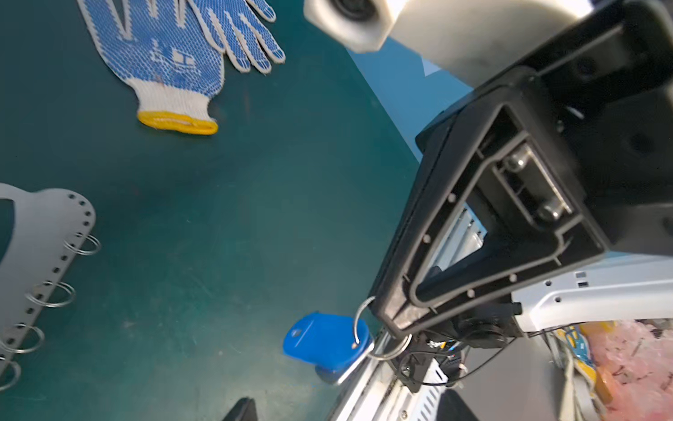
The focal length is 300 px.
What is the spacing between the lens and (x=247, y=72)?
43.1 cm

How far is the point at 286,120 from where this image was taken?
44.2 centimetres

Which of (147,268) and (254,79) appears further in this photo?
(254,79)

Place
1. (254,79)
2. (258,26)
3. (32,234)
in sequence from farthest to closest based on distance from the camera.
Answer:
(258,26) > (254,79) > (32,234)

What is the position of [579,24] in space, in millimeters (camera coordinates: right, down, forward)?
(68, -48, 87)

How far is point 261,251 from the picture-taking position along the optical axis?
0.341 metres

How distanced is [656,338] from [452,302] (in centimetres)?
102.3

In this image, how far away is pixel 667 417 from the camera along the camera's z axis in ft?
1.968

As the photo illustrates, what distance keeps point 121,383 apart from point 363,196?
0.358 meters

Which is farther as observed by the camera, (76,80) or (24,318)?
(76,80)

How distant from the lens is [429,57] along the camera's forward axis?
0.378 ft

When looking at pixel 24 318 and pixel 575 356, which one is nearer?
pixel 24 318

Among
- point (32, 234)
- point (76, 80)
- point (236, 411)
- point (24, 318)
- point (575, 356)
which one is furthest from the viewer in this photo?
point (575, 356)

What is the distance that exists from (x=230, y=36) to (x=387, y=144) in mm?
300

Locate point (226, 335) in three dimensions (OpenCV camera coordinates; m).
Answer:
(-0.105, 0.113, 0.287)

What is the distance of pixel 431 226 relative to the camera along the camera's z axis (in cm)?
10.5

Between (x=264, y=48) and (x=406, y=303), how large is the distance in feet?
1.510

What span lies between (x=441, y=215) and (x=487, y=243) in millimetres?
25

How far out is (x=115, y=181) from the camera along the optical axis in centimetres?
28.3

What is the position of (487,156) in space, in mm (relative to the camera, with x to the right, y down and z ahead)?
(49, -16, 99)

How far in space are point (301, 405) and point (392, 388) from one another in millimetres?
132

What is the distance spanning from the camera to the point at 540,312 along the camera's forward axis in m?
0.332

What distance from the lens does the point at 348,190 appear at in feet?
1.527
